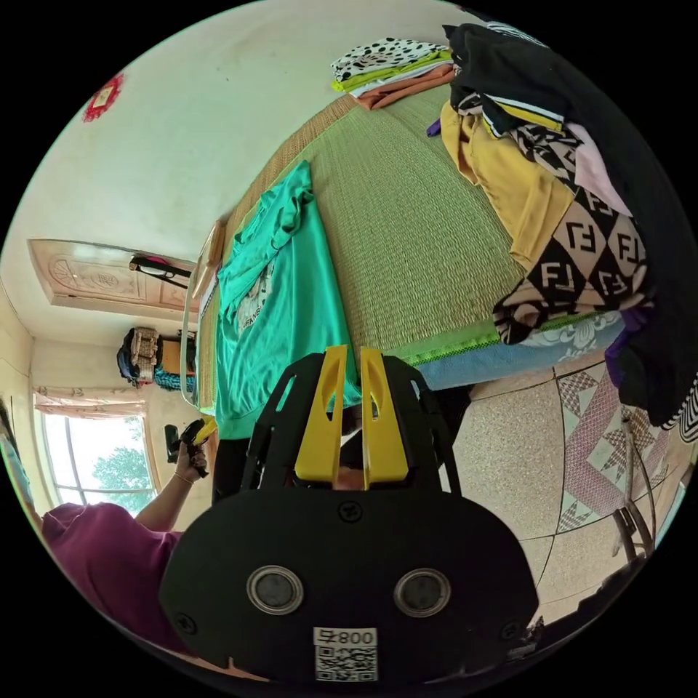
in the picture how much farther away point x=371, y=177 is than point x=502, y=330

roughly 12.9 centimetres

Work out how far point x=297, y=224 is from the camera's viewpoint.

roughly 36.5 centimetres

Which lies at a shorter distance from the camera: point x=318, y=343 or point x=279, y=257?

point x=318, y=343

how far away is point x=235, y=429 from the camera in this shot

roughly 46.4 centimetres

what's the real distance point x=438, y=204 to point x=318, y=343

roughly 24.8 centimetres

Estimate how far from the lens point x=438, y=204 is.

roughly 19.6 centimetres

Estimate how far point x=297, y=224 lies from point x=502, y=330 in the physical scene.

roughly 40.7 centimetres

